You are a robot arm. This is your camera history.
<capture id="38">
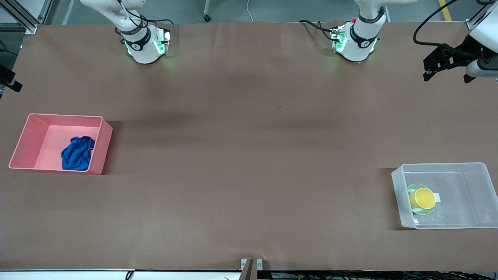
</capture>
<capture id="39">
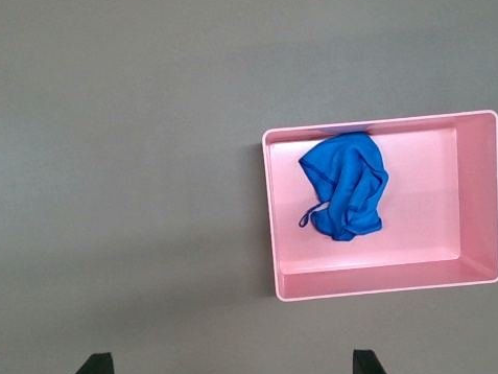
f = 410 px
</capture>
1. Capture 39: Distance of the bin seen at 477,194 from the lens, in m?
0.593m.
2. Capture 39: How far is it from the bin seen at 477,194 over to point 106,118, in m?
0.584m.
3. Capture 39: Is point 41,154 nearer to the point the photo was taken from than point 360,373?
No.
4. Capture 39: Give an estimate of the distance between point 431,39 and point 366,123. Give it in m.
0.199m.
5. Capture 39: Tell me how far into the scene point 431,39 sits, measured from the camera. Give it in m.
0.629m.
